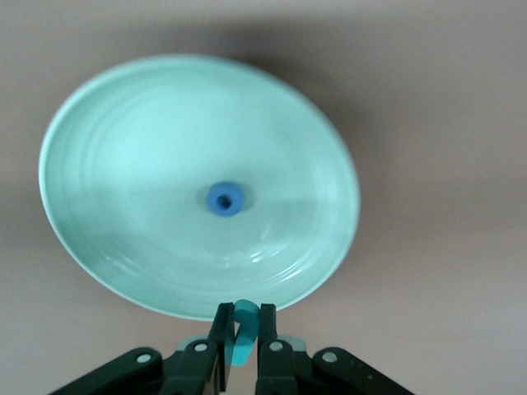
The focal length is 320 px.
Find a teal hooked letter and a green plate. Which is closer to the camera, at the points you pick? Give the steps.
Teal hooked letter: at (242, 329), depth ~ 14.9 cm
Green plate: at (106, 123), depth ~ 18.8 cm
Compare the depths: 14.9 < 18.8
Closer: teal hooked letter
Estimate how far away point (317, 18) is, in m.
0.17
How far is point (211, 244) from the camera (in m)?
0.25
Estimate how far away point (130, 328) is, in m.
0.31
